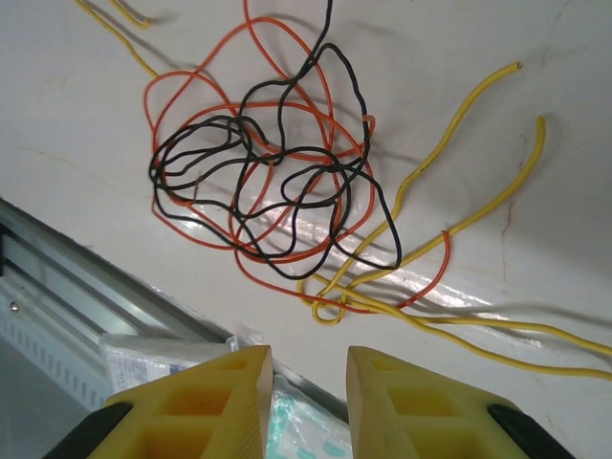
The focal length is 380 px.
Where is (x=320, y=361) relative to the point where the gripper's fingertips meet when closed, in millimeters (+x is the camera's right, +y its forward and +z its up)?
(7, 100, -35)

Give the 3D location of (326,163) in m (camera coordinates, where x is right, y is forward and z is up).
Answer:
(0.010, 0.165, 0.029)

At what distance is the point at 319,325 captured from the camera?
0.620 feet

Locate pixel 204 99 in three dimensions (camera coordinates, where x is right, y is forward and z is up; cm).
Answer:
(-5.0, 18.9, 6.5)

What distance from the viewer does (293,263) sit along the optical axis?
0.187 m

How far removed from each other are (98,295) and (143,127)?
0.445 feet

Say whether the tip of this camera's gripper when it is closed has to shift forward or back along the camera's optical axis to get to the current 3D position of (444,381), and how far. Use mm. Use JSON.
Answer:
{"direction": "back", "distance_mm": 22}

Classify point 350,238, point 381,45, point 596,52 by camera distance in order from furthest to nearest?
1. point 350,238
2. point 381,45
3. point 596,52

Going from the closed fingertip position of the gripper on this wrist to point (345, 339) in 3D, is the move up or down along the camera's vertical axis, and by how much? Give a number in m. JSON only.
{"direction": "down", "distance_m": 0.021}

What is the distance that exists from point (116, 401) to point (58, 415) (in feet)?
1.197

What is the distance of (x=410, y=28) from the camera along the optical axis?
14.0 centimetres

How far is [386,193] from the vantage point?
0.158 meters

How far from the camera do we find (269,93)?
0.172 m

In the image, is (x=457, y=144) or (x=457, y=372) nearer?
(x=457, y=144)

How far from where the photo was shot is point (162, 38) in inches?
7.58

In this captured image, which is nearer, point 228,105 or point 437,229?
point 437,229

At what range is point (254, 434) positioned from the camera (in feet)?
0.231

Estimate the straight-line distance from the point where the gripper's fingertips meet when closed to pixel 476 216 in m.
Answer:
0.089

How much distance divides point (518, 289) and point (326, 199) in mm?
86

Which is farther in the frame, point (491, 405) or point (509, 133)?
point (509, 133)

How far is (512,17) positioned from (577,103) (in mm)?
36

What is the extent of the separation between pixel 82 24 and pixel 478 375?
0.277 metres

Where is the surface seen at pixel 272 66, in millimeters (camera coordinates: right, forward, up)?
(-14, 167, 73)

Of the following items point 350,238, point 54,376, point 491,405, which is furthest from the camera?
point 54,376

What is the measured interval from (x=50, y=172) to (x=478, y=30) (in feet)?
0.904

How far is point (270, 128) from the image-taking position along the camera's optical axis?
176mm

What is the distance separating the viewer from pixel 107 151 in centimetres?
23.0
